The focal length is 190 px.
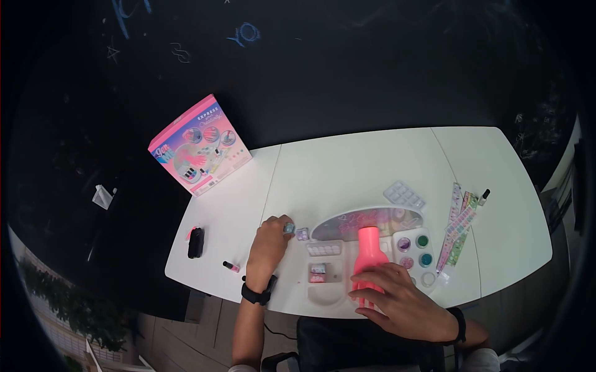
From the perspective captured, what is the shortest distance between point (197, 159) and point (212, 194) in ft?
0.48

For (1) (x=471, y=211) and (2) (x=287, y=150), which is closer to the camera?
(1) (x=471, y=211)

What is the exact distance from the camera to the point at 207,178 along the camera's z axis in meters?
0.70

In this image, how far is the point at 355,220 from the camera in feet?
1.09

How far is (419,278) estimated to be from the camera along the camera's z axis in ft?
0.94

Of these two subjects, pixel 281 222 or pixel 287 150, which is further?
pixel 287 150

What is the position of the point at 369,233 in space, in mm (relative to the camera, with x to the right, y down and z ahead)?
(146, 91, 354)

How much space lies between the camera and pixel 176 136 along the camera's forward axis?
0.55m

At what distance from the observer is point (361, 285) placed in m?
0.32

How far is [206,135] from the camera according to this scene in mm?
601

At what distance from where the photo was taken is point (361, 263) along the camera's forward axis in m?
0.33

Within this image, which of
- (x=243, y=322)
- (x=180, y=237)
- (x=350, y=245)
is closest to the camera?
(x=243, y=322)

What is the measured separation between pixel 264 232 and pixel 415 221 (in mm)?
311

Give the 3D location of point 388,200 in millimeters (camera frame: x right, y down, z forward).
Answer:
(243, 35, 459)

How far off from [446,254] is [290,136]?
2.054 ft

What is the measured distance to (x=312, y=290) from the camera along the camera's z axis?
1.208 ft

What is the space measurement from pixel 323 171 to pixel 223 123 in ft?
1.26

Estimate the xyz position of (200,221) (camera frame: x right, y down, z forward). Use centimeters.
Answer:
(-35.3, 12.5, 63.6)

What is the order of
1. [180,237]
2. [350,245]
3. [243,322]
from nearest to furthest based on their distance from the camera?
[243,322]
[350,245]
[180,237]

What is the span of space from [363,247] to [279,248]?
171 millimetres

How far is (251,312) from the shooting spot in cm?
31.5

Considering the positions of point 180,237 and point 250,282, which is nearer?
point 250,282

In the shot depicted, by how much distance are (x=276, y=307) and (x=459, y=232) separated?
0.48 meters
